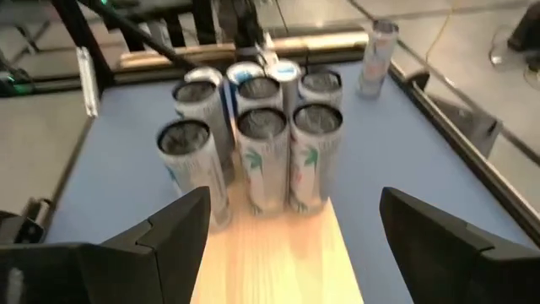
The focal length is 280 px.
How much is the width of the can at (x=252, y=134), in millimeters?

51 millimeters

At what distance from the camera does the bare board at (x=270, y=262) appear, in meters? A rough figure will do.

0.35 meters

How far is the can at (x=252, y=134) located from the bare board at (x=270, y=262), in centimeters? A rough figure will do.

17 centimeters

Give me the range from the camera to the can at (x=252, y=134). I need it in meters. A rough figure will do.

0.28 meters

